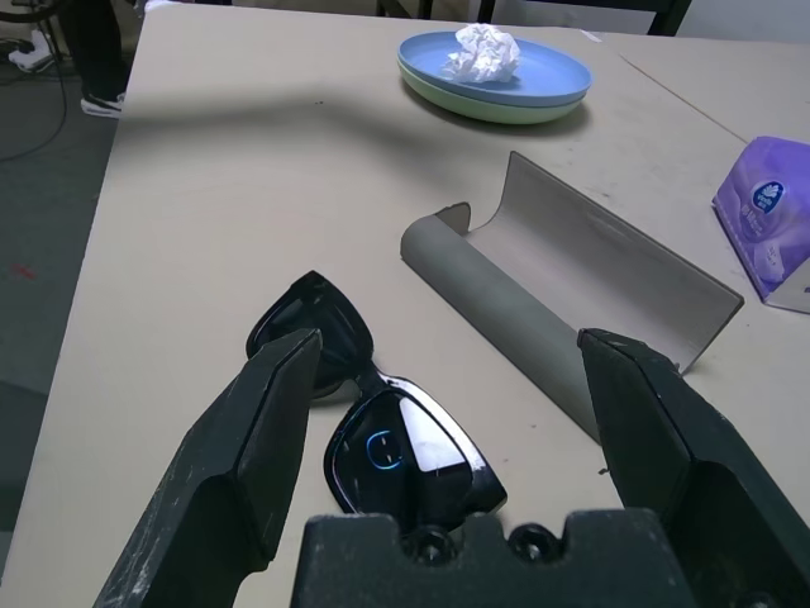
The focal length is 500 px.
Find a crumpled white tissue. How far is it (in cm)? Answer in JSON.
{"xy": [484, 50], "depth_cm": 45.7}
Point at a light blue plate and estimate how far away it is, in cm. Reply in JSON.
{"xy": [538, 61], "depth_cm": 53.5}
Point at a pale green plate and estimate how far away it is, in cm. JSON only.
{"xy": [500, 109], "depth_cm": 42.5}
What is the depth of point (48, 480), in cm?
17.3
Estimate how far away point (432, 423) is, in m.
0.194
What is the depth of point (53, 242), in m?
1.372
